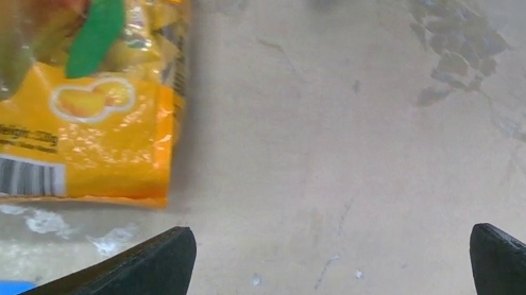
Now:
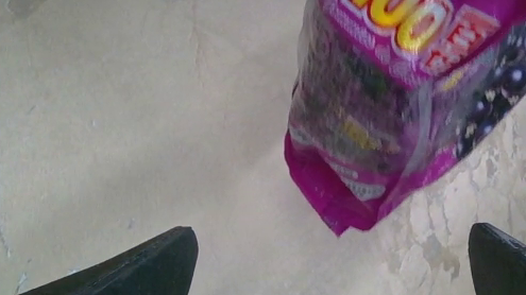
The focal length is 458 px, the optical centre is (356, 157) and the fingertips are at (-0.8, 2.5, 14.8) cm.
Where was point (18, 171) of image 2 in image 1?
[369, 192]
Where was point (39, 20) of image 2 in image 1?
[428, 111]
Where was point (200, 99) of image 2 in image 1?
[490, 209]
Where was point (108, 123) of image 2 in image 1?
[429, 193]
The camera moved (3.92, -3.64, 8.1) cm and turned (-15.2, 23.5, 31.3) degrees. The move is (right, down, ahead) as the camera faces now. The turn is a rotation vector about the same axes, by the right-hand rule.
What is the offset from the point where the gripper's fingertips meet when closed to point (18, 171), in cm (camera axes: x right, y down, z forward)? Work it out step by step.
In image 1: (369, 192)
Lens distortion: small
Corrected for the turn = (369, 192) rotated by (15.2, -23.5, -31.3) degrees = (163, 113)
Parallax in x = 163 - 18 = 145 px
Pixels from centre = 163 - 356 = -193 px
Depth = (focal length * move right - pixels from centre * move ahead) / parallax = (458 * 3.92 - (-193) * 8.1) / 145 = (1795.36 - (-1563.3)) / 145 = 3358.66 / 145 = 23.2 cm
Right of the camera: about -17.4 cm
Down from the camera: about 0.7 cm
From the fingertips = (right, down, depth) - fingertips = (-17.4, 0.7, 23.2) - (-0.8, 2.5, 14.8) = (-16.6, -1.8, 8.4) cm
Is that point where the fingertips would close? no
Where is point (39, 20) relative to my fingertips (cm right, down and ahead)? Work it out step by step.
In image 1: (428, 111)
Lens distortion: small
Corrected for the turn = (428, 111) rotated by (15.2, -23.5, -31.3) degrees = (169, 2)
Parallax in x = 169 - 39 = 130 px
Pixels from centre = 169 - 356 = -187 px
Depth = (focal length * move right - pixels from centre * move ahead) / parallax = (458 * 3.92 - (-187) * 8.1) / 130 = (1795.36 - (-1514.7)) / 130 = 3310.06 / 130 = 25.5 cm
Right of the camera: about -17.9 cm
Down from the camera: about -7.7 cm
From the fingertips = (right, down, depth) - fingertips = (-17.9, -7.7, 25.5) - (-0.8, 2.5, 14.8) = (-17.1, -10.2, 10.7) cm
Is that point where the fingertips would close? no
